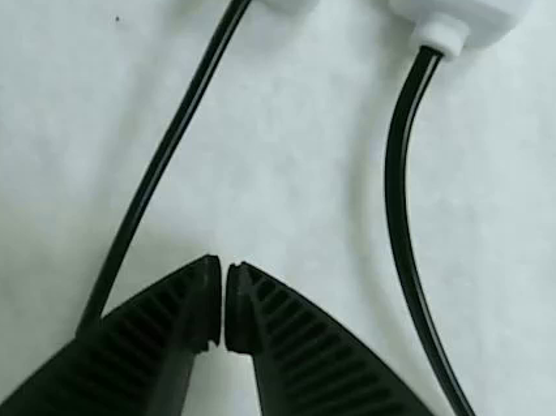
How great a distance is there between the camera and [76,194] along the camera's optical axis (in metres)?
0.13

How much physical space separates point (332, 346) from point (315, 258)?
39 millimetres

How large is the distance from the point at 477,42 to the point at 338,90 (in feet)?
0.10

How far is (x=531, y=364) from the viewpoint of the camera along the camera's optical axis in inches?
5.74

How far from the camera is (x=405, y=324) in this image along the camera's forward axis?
0.14 m

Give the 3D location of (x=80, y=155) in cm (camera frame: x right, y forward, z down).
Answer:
(-4.6, 13.5, -1.2)

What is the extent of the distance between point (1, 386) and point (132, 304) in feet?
0.15

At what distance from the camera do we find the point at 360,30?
0.467 ft

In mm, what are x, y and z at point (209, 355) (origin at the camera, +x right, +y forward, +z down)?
(-16, 136, 34)

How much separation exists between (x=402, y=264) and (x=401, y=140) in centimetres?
2.8

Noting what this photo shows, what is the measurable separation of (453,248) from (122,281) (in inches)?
3.10

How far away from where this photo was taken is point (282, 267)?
13.9 centimetres

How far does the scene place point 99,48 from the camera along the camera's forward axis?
0.14m

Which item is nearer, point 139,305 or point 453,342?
point 139,305

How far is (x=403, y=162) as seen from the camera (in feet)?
0.45

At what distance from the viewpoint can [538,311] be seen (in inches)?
5.77

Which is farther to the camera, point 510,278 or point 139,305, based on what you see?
point 510,278

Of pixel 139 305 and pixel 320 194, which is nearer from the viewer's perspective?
pixel 139 305

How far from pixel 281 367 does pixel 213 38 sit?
74 mm

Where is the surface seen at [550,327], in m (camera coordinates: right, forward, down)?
(0.064, 0.147, 0.028)

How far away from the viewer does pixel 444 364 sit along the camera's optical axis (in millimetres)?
137
